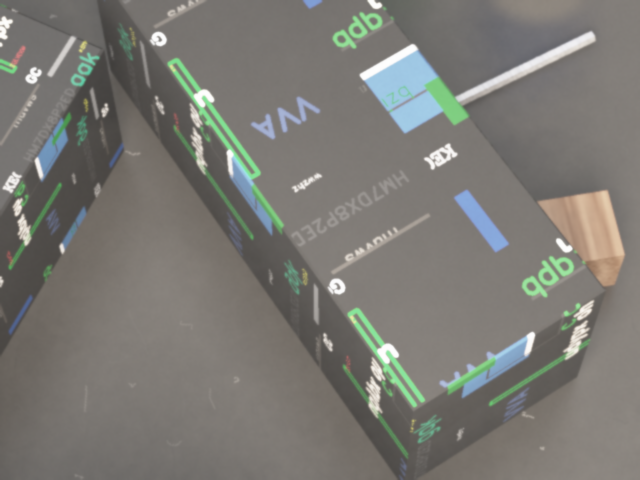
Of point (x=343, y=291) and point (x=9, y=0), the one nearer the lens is point (x=343, y=291).
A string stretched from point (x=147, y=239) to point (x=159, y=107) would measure two inches.
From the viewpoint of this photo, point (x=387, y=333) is twenty-three inches away.
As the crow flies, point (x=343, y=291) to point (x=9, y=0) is eight inches.
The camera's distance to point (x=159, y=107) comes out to twenty-six inches.
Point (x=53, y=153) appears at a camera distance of twenty-four inches.
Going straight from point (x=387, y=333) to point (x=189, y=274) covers four inches.
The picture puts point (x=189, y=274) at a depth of twenty-six inches.
